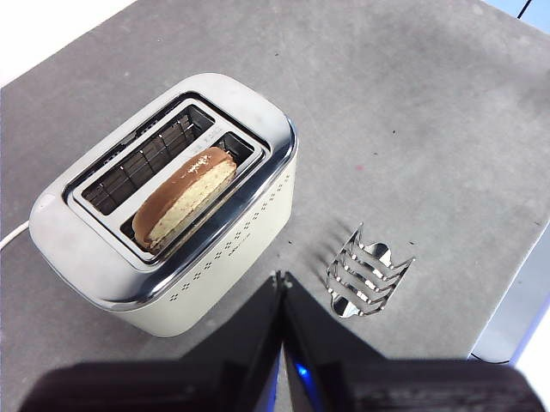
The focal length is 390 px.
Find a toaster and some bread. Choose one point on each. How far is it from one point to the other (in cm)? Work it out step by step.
Toaster: pixel (161, 291), depth ≈ 32.2 cm
Bread: pixel (207, 173), depth ≈ 32.8 cm
Offset across the image ≈ 10.4 cm
Depth offset = 32.8 − 32.2 = 0.6 cm
Straight-line distance = √(offset across the image² + depth offset²) = √(10.4² + 0.6²) = 10.4 cm
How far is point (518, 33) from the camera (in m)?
0.714
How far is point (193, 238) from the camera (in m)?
0.337
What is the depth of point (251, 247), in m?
0.442
